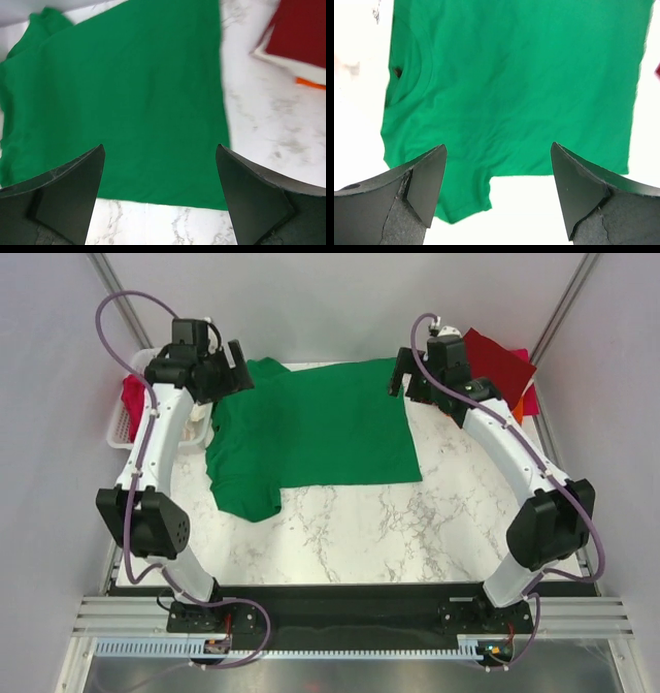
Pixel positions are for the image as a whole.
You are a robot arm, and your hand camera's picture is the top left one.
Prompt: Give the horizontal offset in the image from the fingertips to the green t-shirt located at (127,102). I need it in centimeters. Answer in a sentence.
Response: Laterally, the green t-shirt located at (127,102) lies away from the gripper tips by 6.9cm to the left.

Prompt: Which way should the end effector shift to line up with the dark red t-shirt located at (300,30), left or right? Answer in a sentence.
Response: With the gripper as reference, the dark red t-shirt located at (300,30) sits to the right.

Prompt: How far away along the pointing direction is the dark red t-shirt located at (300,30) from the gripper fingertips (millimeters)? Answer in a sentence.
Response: Measured along the approach axis, the fingertips are short of the dark red t-shirt located at (300,30) by 168mm.

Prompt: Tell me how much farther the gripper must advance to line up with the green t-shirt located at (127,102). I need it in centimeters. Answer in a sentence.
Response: The along-axis distance from the fingertips to the green t-shirt located at (127,102) works out to 22.6cm.

